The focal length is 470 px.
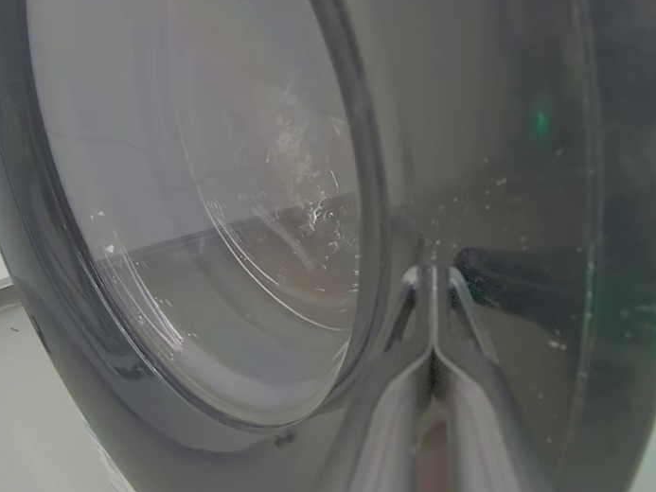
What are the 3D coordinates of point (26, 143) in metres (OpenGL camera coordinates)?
(-0.203, 0.069, -0.360)

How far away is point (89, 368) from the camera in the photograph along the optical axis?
370mm

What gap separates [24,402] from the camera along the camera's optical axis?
0.835m

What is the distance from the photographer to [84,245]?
38.3cm

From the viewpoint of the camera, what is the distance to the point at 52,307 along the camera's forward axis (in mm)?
381

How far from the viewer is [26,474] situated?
67.6 centimetres

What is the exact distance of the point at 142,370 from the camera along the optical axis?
353 millimetres

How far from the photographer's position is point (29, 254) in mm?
380

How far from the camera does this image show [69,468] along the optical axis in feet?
2.216

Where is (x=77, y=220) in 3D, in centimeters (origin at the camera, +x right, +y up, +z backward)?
(-18.1, 1.7, -37.8)

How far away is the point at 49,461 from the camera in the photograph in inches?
27.41
